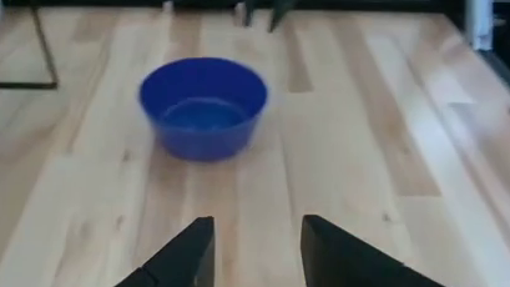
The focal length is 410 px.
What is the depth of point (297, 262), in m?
0.30
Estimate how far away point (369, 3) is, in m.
0.60
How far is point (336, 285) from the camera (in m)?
0.08
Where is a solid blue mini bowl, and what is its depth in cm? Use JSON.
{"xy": [203, 94], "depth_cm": 43.1}
